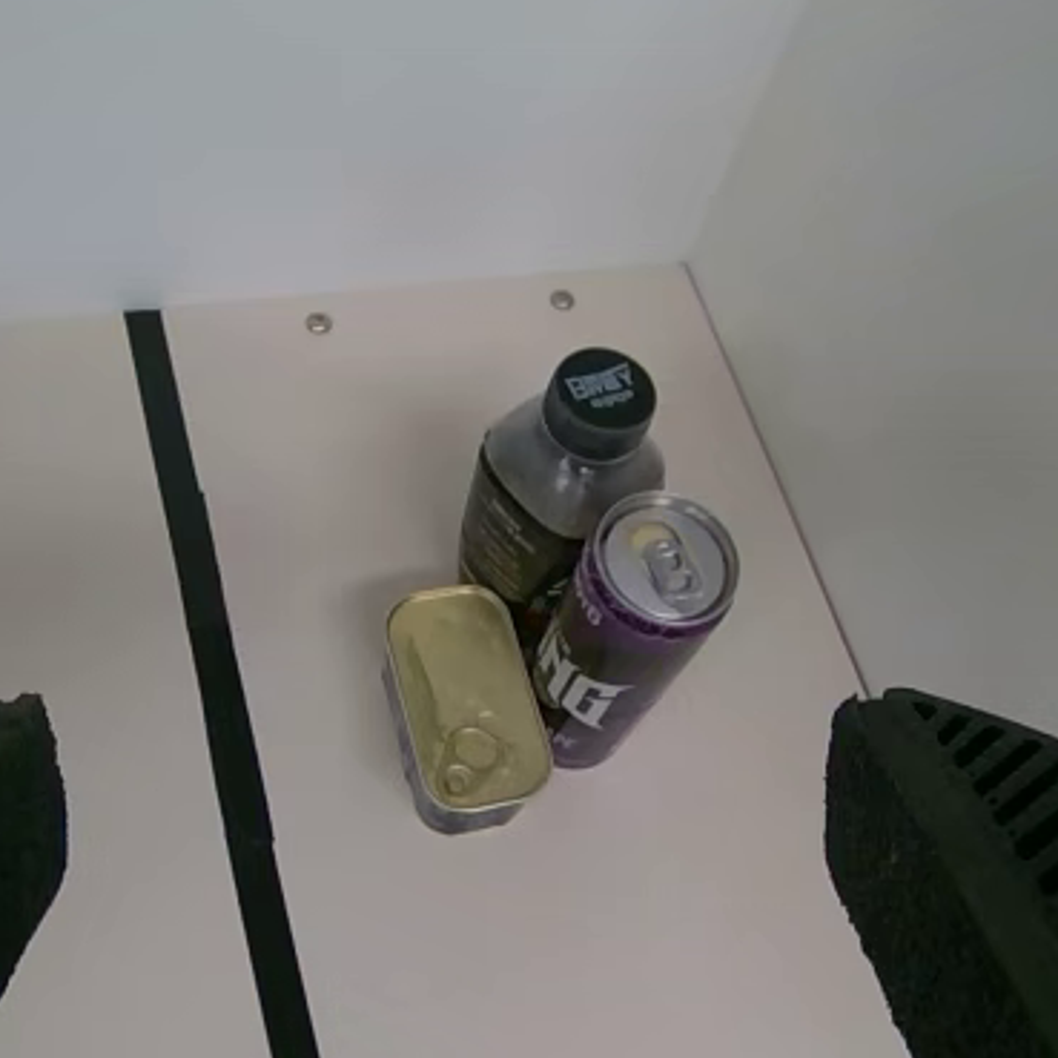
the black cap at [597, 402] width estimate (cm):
4
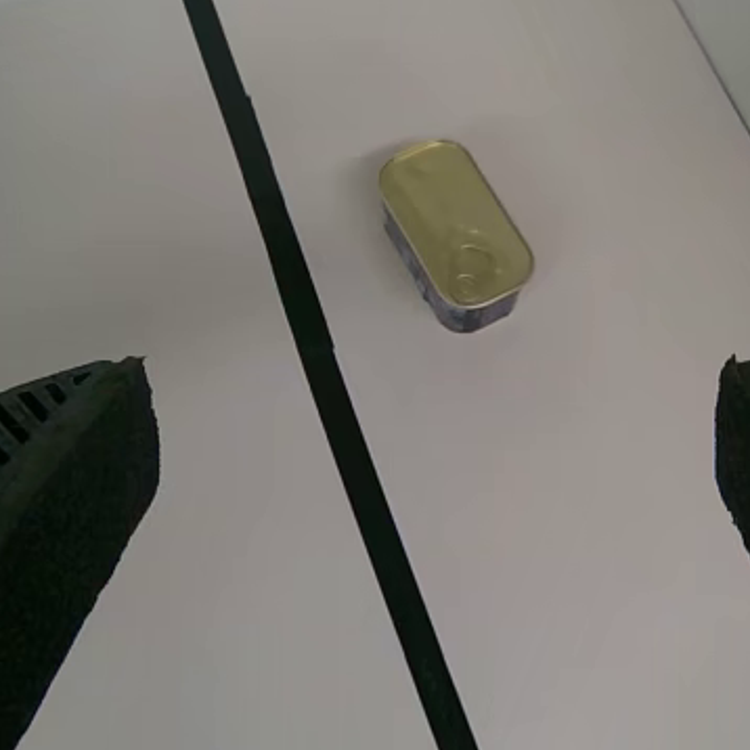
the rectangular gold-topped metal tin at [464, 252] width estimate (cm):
6
